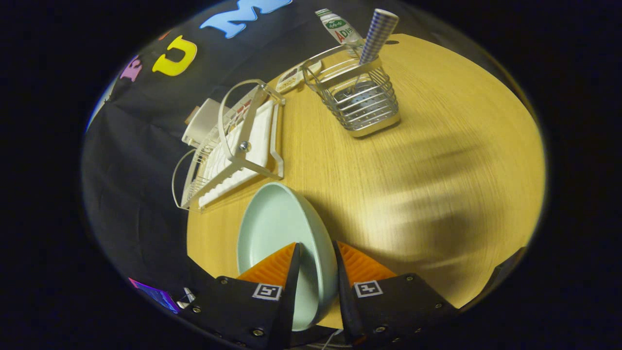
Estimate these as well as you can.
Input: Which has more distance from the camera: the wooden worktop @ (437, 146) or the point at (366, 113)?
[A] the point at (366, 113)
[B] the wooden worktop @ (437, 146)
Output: [A] the point at (366, 113)
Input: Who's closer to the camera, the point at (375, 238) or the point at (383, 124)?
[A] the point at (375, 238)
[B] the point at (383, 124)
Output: [A] the point at (375, 238)
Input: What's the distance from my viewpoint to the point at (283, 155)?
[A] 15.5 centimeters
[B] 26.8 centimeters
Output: [B] 26.8 centimeters
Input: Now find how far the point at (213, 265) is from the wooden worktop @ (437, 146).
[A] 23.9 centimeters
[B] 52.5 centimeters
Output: [B] 52.5 centimeters
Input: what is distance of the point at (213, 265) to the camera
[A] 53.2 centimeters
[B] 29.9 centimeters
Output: [B] 29.9 centimeters
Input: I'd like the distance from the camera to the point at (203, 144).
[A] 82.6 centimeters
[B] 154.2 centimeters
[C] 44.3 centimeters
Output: [C] 44.3 centimeters
